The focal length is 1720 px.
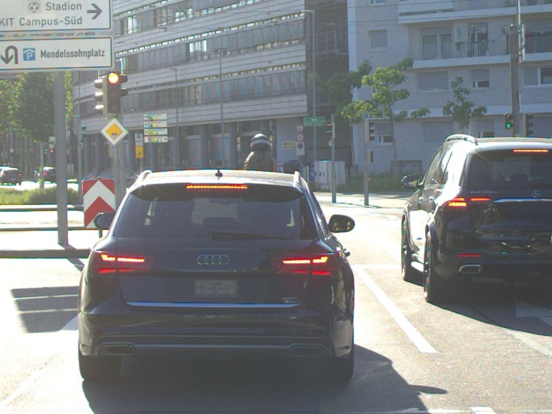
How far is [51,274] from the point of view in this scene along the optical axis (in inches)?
872

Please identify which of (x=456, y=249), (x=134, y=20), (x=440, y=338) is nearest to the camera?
(x=440, y=338)

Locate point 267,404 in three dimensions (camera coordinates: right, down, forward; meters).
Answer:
(-0.05, 1.22, 10.66)

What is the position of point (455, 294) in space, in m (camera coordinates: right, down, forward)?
(1.89, 0.91, 18.02)

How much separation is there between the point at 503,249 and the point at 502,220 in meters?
0.31

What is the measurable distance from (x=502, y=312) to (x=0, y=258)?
10.6 metres

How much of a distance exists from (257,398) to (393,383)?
1166mm

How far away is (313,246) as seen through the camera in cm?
1059

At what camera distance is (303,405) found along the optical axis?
35.0 feet

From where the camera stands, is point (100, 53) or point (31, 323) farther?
point (100, 53)

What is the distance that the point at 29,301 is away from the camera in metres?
18.5

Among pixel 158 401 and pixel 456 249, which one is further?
pixel 456 249

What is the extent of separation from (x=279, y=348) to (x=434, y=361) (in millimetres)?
2694

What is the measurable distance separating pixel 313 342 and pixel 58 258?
15.3 m

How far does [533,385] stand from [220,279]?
2405 mm

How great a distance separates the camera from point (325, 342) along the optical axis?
10.6 metres

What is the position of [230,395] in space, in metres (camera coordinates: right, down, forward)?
(-0.29, 1.20, 11.06)

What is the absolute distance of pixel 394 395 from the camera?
1110cm

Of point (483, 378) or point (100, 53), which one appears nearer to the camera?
point (483, 378)

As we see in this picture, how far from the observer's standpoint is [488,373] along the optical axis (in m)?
12.2

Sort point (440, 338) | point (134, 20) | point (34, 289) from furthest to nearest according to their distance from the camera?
point (134, 20) > point (34, 289) > point (440, 338)

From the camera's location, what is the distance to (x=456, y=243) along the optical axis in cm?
1747

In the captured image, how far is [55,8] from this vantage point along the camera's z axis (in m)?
27.9
